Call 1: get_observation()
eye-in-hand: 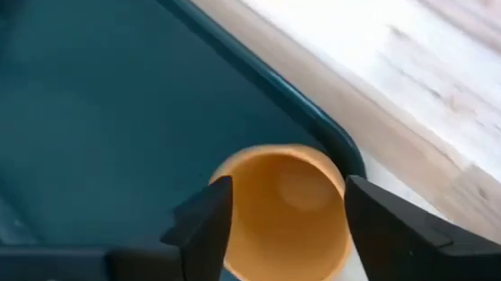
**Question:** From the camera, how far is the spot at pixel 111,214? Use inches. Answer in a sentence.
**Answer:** It's 12.8 in away.

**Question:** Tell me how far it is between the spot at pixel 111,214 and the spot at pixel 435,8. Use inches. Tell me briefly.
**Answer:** Best guess: 14.2 in.

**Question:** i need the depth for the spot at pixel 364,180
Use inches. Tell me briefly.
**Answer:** Maybe 4.0 in.

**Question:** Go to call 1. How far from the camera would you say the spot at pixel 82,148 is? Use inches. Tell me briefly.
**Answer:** 13.0 in, roughly.

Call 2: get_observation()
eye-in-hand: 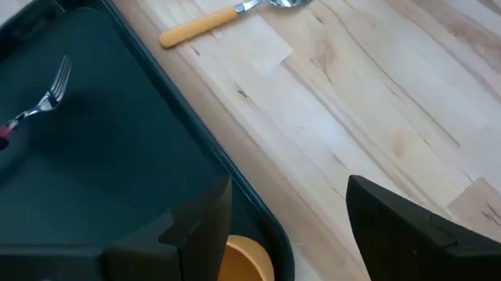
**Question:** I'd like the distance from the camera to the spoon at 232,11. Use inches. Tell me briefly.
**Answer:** Approximately 13.1 in.

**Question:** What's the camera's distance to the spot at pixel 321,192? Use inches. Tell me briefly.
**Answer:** Roughly 11.2 in from the viewpoint.

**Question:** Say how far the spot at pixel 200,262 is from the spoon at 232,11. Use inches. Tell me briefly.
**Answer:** 12.4 in

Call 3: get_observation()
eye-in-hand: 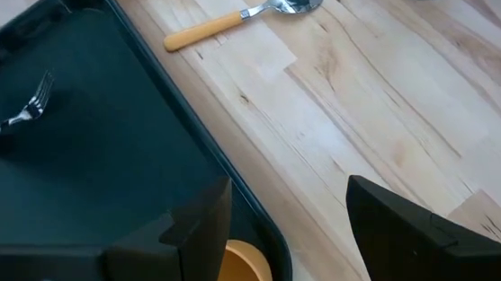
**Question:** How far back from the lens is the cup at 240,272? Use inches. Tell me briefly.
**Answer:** About 10.9 in.

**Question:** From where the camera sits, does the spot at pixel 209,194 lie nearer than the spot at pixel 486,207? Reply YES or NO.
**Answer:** YES

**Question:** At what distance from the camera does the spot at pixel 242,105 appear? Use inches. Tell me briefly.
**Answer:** 12.5 in or so.

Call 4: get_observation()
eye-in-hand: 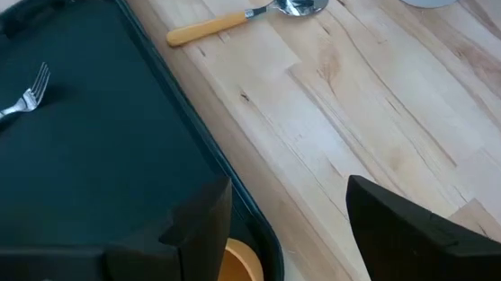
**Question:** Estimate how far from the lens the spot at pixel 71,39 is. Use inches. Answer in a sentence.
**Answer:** The spot at pixel 71,39 sits about 14.4 in away.

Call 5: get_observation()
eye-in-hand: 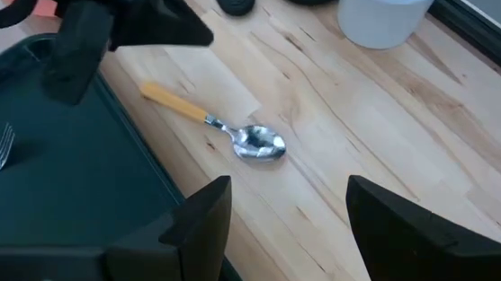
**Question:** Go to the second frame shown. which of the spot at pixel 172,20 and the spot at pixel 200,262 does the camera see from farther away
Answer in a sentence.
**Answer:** It would be the spot at pixel 172,20.

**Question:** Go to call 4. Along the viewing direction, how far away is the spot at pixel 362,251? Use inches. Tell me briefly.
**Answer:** Looks like 3.6 in.

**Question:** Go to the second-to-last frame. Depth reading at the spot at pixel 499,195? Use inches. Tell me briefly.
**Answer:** About 10.4 in.

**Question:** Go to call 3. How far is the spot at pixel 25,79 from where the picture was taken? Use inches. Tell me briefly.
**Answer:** Depth: 14.5 in.

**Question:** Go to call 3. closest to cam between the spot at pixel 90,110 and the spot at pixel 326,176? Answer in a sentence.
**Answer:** The spot at pixel 326,176 is the nearer one.

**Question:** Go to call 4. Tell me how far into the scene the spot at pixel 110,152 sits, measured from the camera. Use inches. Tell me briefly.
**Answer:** Close to 12.8 in.

